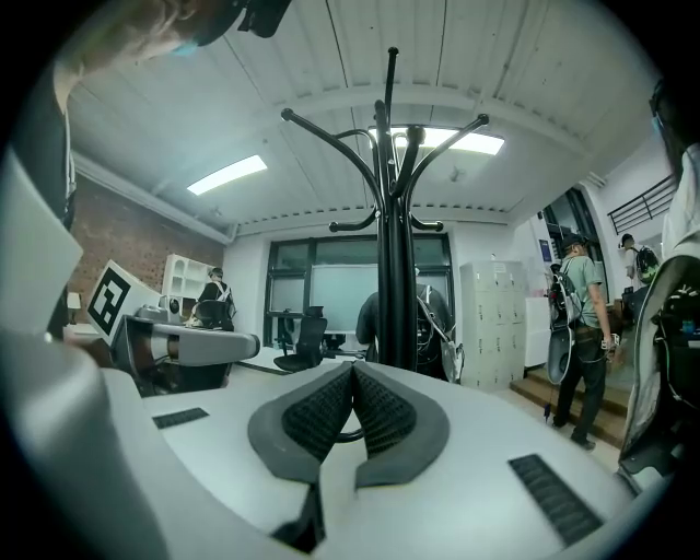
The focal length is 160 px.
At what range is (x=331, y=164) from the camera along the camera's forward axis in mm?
1742

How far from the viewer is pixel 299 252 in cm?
329.9

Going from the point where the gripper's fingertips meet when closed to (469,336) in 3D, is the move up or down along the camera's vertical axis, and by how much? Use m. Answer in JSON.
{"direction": "down", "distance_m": 0.664}

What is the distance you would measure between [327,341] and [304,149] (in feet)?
9.513

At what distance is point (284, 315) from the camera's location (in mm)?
3123

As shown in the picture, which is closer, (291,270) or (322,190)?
(322,190)

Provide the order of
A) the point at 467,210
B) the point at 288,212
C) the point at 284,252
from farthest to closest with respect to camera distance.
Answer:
the point at 284,252, the point at 288,212, the point at 467,210

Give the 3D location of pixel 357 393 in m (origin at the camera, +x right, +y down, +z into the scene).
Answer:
(0.006, 0.071, 0.095)

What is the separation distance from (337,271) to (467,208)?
2.504 metres

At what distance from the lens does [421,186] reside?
190.2 cm

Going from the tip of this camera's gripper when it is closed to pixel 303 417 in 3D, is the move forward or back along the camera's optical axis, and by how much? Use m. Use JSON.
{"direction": "back", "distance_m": 0.046}

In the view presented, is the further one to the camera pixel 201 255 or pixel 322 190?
pixel 201 255

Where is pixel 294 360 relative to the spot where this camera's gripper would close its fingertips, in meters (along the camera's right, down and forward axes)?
(-0.739, 1.023, 2.028)

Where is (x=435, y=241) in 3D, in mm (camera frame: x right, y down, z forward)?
(1579, -774, 2662)

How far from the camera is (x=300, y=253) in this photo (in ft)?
10.796

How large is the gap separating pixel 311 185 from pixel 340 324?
90.75 inches

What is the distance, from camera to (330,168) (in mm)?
1810

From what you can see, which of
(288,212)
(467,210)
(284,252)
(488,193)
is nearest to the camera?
(488,193)

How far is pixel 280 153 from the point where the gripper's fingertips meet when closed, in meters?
2.273

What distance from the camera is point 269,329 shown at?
319.2 cm

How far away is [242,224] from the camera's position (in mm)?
3117

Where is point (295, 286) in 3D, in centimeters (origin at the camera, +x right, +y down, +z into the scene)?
(-103.8, 3.2, 319.5)

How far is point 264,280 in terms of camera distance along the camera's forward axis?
3223 mm

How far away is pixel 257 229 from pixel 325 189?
181.5 centimetres

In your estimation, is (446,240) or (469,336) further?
(446,240)

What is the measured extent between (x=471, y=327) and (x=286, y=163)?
3.217 metres

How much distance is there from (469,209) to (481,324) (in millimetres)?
1797
